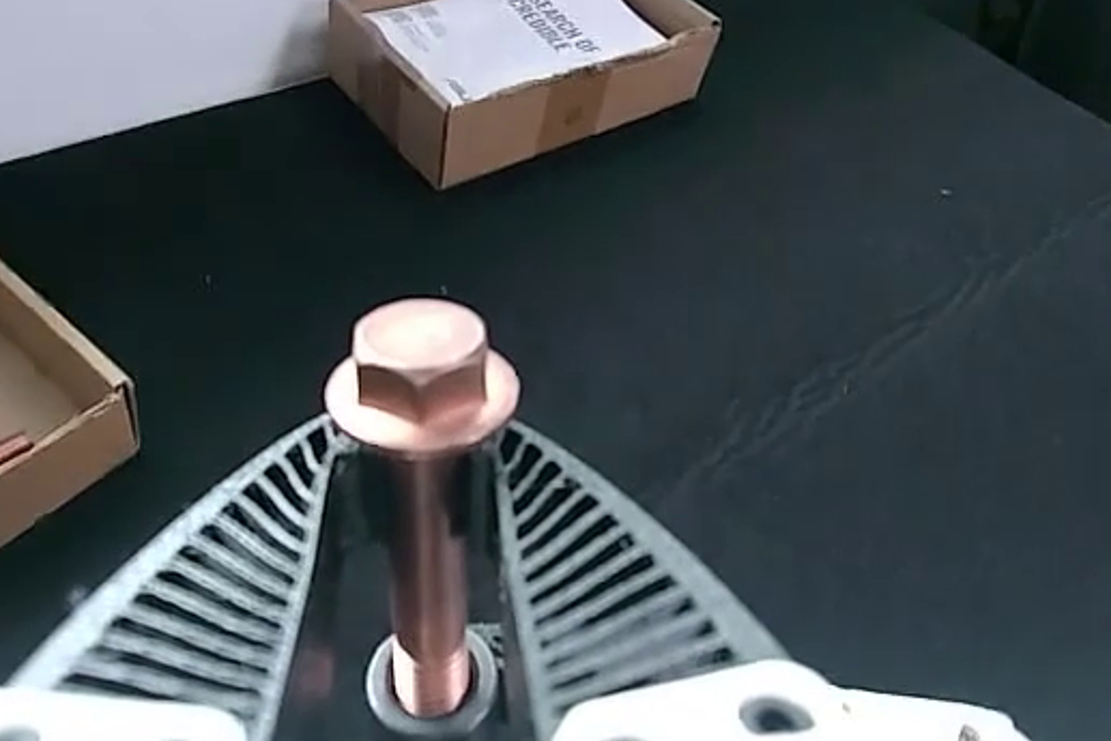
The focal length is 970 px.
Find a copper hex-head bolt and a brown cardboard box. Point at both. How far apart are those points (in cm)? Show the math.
Copper hex-head bolt: at (422, 391), depth ≈ 11.3 cm
Brown cardboard box: at (475, 138), depth ≈ 46.7 cm
Offset across the image ≈ 7.3 cm
Depth offset = 46.7 - 11.3 = 35.4 cm
Straight-line distance = √(offset across the image² + depth offset²) = √(7.3² + 35.4²) = 36.1 cm
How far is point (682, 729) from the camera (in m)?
0.073
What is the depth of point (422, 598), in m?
0.133
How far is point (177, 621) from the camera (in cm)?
8.8
